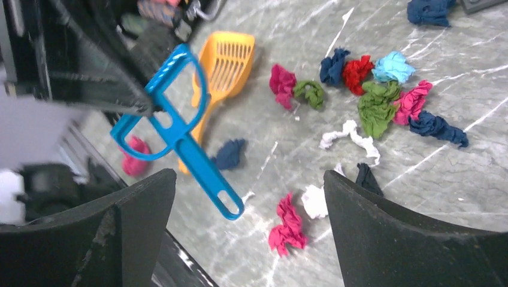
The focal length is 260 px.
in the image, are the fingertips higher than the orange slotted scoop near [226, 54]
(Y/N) N.
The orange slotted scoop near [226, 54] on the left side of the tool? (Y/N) Y
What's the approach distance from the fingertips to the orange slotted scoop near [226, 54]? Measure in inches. Around 12.6 inches forward.
